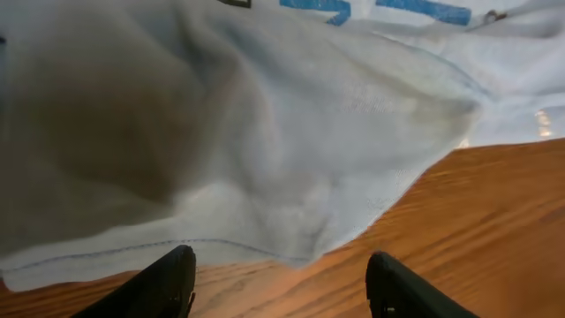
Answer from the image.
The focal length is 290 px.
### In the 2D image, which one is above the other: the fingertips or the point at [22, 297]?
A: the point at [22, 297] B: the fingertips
B

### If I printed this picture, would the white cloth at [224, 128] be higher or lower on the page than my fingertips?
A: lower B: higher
B

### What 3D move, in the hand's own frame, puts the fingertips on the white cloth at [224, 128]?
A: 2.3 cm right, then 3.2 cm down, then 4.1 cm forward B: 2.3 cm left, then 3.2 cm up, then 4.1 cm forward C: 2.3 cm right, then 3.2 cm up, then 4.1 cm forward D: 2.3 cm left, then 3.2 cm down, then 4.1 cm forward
B

